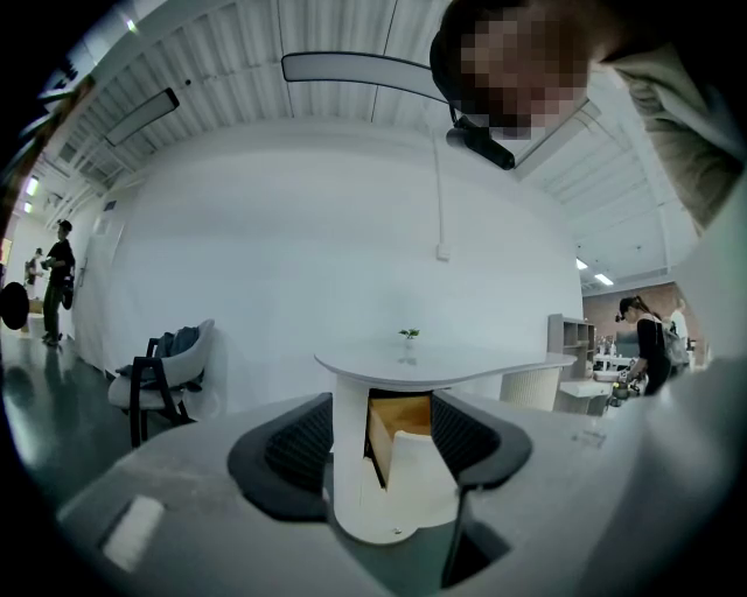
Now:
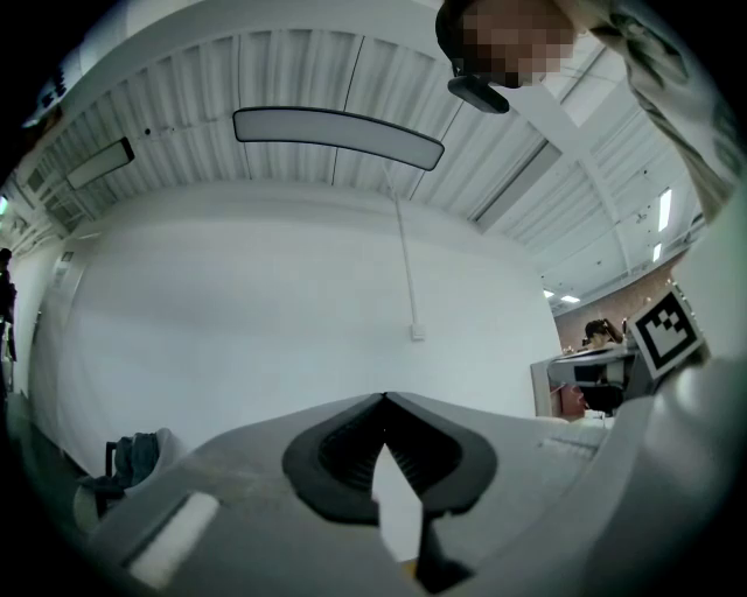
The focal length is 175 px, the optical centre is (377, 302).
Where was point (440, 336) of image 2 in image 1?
[464, 261]
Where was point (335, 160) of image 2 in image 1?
[375, 98]
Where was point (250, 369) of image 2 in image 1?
[294, 266]
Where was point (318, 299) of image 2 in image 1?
[356, 213]
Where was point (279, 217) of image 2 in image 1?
[322, 148]
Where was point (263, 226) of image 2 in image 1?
[308, 155]
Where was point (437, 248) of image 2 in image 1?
[470, 186]
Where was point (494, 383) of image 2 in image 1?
[510, 318]
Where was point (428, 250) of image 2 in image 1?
[462, 186]
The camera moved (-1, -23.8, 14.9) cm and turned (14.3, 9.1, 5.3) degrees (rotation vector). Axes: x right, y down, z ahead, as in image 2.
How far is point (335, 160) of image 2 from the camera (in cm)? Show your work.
Match in image 1: (375, 98)
Lens distortion: too large to triangulate
Depth ≈ 109.4 cm
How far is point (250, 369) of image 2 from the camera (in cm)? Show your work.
Match in image 1: (294, 266)
Lens distortion: too large to triangulate
Depth ≈ 67.3 cm
